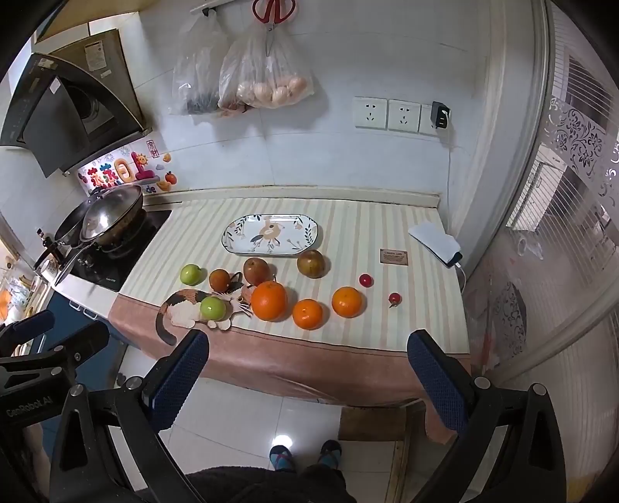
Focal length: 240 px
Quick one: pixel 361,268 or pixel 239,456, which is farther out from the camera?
Pixel 239,456.
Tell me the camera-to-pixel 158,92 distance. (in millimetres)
509 mm.
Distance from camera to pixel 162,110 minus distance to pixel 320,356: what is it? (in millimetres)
120 mm.
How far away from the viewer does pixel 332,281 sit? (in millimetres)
559 mm.
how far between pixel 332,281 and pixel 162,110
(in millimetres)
772 mm.
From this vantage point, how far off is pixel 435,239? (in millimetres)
592 mm.
